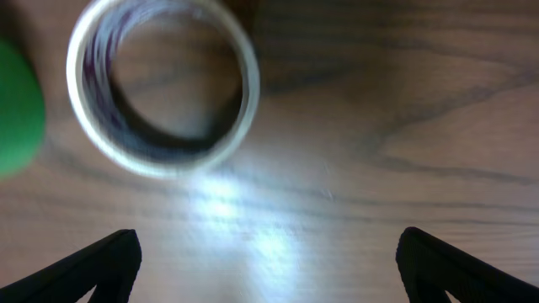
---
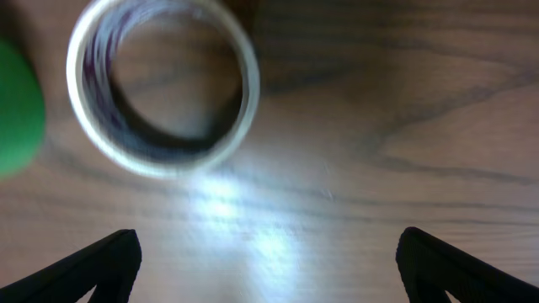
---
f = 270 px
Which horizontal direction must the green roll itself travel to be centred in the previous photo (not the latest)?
right
